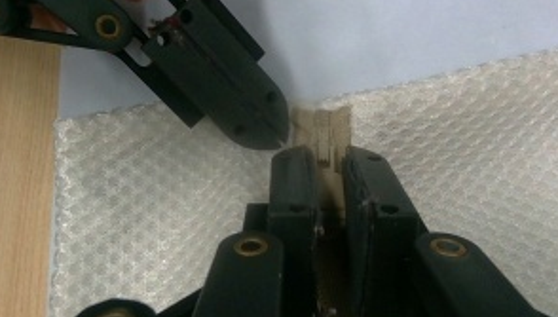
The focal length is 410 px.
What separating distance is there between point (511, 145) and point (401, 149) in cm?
3.2

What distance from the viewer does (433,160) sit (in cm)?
12.1

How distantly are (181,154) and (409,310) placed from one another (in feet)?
0.27

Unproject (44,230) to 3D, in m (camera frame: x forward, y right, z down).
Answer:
(0.139, -0.079, 0.024)

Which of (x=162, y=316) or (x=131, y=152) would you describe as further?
(x=131, y=152)

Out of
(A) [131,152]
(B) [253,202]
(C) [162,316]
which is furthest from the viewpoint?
(A) [131,152]

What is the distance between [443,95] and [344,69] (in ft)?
0.11

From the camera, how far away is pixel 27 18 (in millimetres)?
92

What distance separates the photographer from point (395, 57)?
13.8 cm

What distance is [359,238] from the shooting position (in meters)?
0.08

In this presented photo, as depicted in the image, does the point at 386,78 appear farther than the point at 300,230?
Yes

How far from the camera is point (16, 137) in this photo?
154mm

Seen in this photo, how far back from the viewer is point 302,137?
110mm

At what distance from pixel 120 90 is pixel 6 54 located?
0.216 feet

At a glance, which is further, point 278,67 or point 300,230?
point 278,67

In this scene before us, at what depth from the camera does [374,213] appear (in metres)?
0.07

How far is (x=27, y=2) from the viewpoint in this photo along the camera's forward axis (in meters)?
0.09

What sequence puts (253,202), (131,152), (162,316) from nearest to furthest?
(162,316) < (253,202) < (131,152)

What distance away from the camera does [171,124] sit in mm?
132

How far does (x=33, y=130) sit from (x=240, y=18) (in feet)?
0.29

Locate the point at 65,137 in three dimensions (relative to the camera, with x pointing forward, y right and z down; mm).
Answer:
(133, -69, -7)

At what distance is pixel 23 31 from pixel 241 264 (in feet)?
0.24

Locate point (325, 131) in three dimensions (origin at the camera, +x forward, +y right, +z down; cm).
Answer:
(10.8, 1.2, -0.7)
